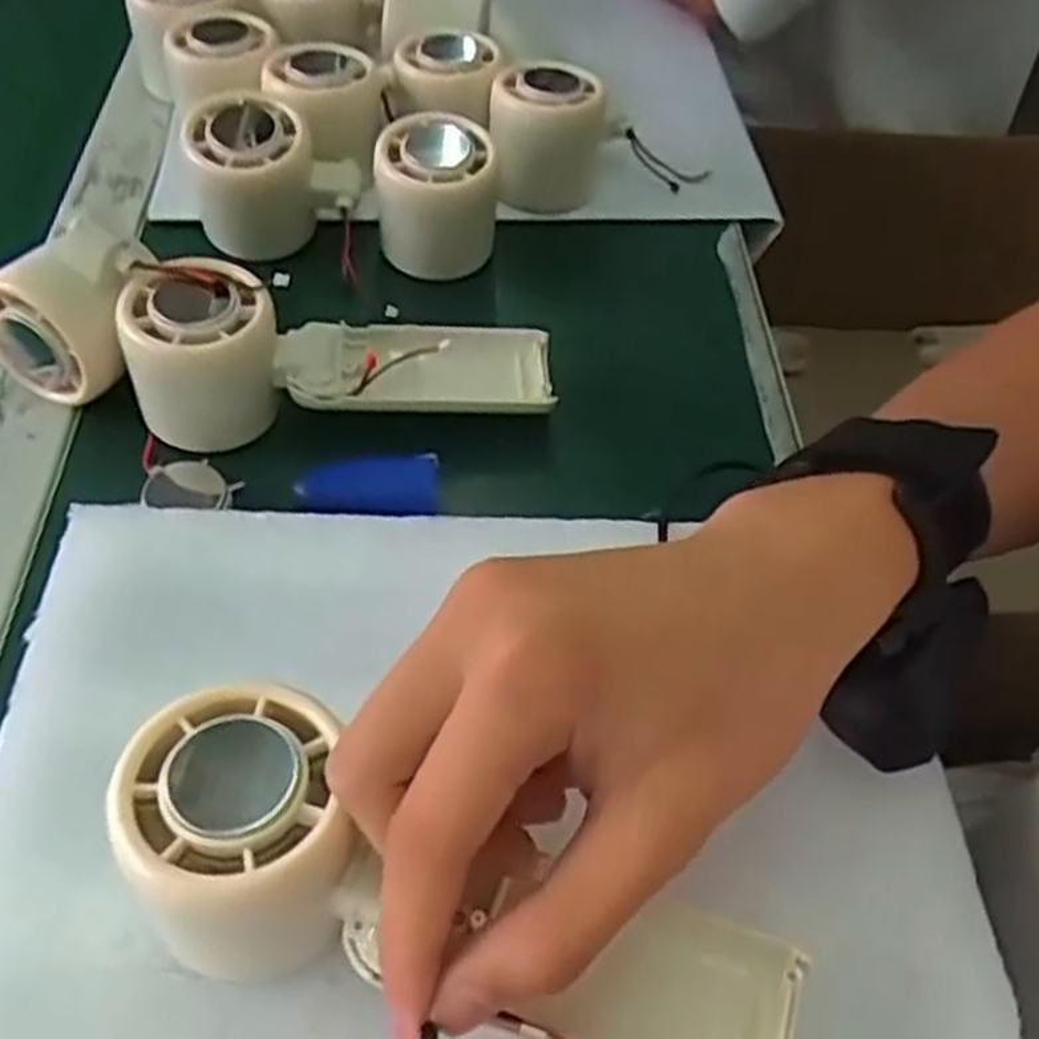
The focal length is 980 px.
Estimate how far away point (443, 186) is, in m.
0.44
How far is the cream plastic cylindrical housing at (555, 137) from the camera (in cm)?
50.2
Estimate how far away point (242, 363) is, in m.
0.37
